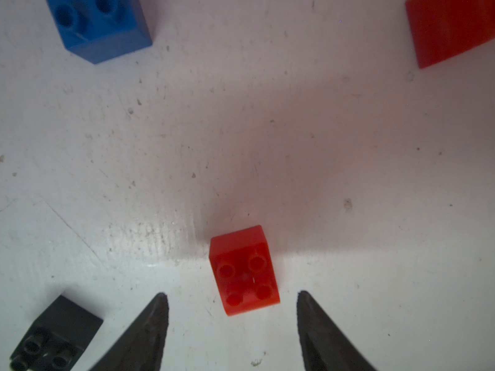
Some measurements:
[request] Is the loose red brick seen at (243, 270)'s width bigger than 3 inches?
1: Yes
2: No
[reply] 2
[request] Identify the one closer to the camera: the blue brick seen at (101, 28) or the black brick seen at (56, 334).
1: the blue brick
2: the black brick
[reply] 1
